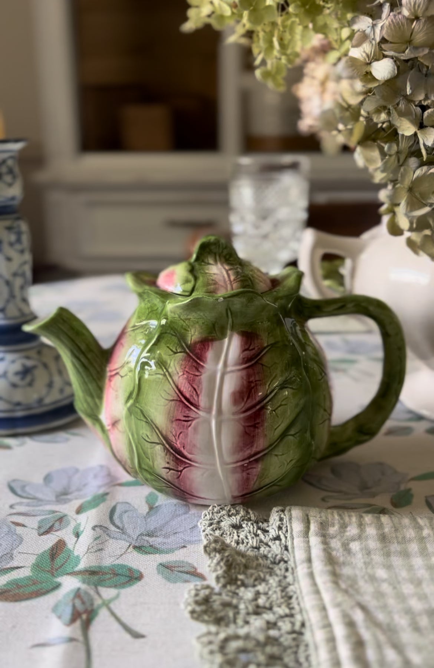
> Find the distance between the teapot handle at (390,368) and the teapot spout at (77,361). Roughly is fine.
214 millimeters
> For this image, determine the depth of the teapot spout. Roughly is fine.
679 millimeters
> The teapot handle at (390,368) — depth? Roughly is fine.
716 millimeters
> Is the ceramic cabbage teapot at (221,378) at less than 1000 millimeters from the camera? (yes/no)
yes
